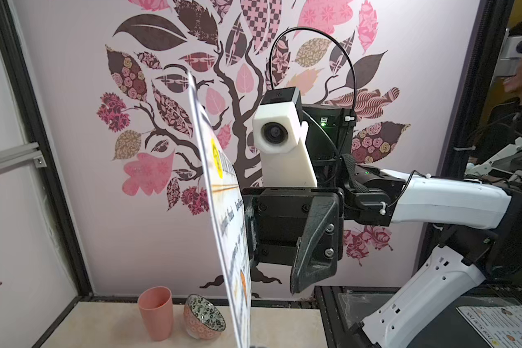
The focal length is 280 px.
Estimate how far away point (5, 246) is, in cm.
64.4
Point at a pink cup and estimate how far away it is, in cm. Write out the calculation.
Pixel: (153, 313)
Edge pixels: (141, 315), (173, 312)
Size in pixels = sqrt((173 - 141)**2 + (315 - 312)**2) = 32 px
Physical size ~ 7.1 cm
Depth = focal length * physical size / size in pixels = 280 * 7.1 / 32 = 62.1 cm
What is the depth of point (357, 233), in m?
0.776
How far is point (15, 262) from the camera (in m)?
0.666
